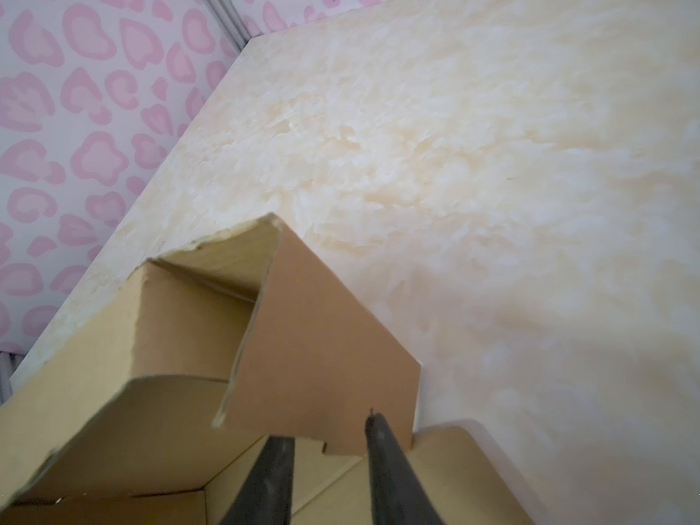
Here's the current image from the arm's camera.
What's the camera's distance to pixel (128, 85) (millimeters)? The camera is 515 mm from pixel (128, 85).
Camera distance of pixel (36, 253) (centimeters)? It's roughly 47.0 cm from the lens.
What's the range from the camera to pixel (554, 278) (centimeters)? The camera is 19.0 cm from pixel (554, 278).
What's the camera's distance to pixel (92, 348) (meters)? 0.091 m from the camera.
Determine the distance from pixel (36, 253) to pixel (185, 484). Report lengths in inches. ~21.1 in
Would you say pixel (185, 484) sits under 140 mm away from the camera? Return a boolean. False
